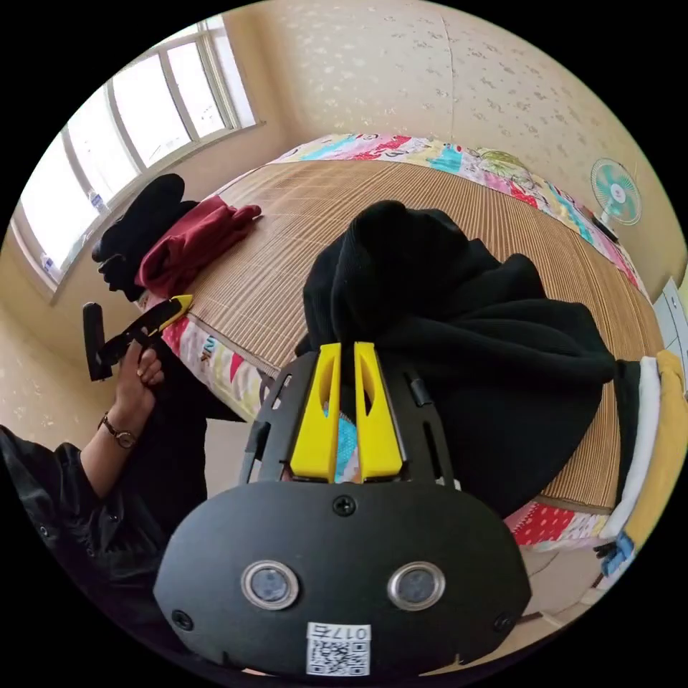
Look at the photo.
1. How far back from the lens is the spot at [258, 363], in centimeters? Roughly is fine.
25
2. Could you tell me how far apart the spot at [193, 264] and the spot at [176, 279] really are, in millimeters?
51
